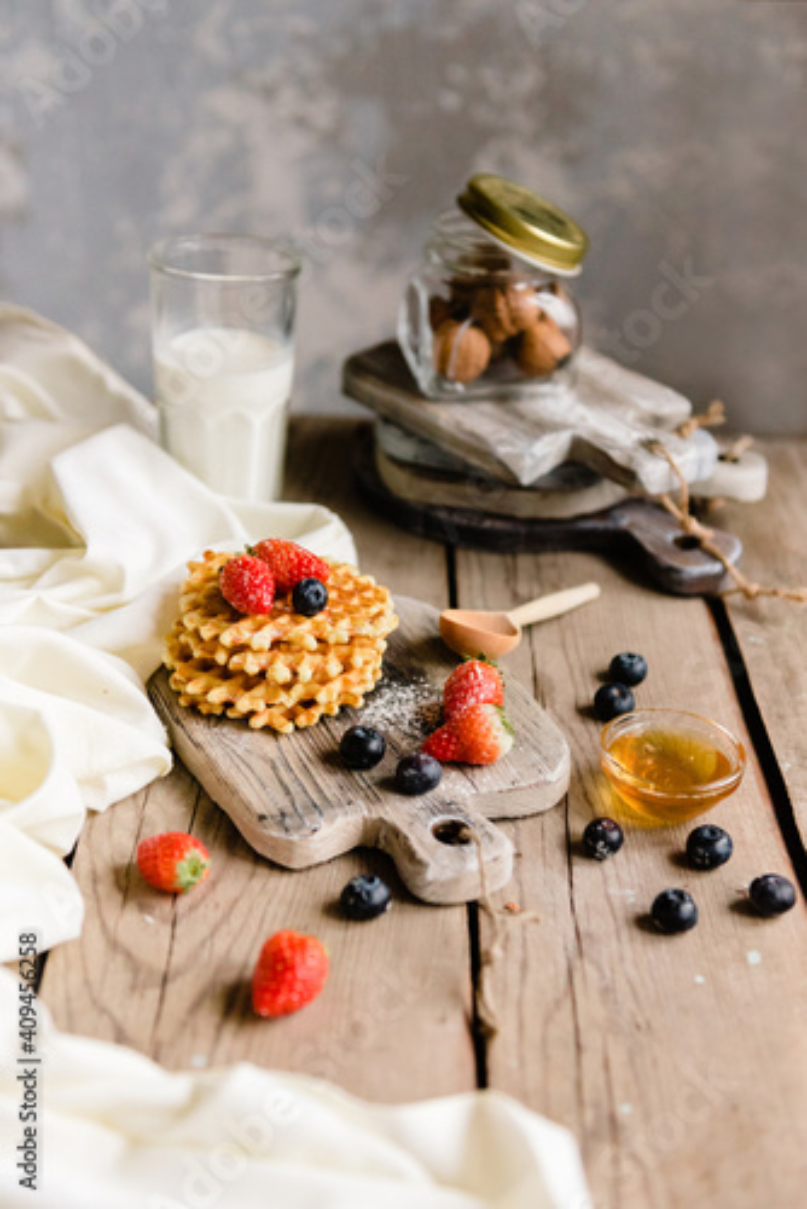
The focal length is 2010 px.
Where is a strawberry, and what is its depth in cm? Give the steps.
Location: (288, 973)
Opposite edges: (262, 1014), (312, 936)
Span in the image = √((312 − 262)² + (1014 − 936)²) = 93 px
Real span ≈ 3.4 cm
Depth = focal length × real span ÷ span in the image = 2010 × 3.4 ÷ 93 = 73.5 cm
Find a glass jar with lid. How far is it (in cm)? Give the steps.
Location: (494, 296)
Opposite edges: (462, 397), (525, 189)
Span in the image = √((525 − 462)² + (397 − 189)²) = 217 px
Real span ≈ 10.9 cm
Depth = focal length × real span ÷ span in the image = 2010 × 10.9 ÷ 217 = 101.0 cm
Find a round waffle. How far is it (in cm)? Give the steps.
Location: (279, 651)
Opposite edges: (165, 656), (385, 644)
Span in the image = √((385 − 165)² + (656 − 644)²) = 220 px
Real span ≈ 9.4 cm
Depth = focal length × real span ÷ span in the image = 2010 × 9.4 ÷ 220 = 85.9 cm
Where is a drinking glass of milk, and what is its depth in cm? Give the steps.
Location: (225, 356)
Opposite edges: (216, 235), (233, 494)
Span in the image = √((233 − 216)² + (494 − 235)²) = 260 px
Real span ≈ 13.3 cm
Depth = focal length × real span ÷ span in the image = 2010 × 13.3 ÷ 260 = 102.8 cm
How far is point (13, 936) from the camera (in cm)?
75.1
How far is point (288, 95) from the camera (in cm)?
110.9
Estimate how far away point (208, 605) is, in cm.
88.0
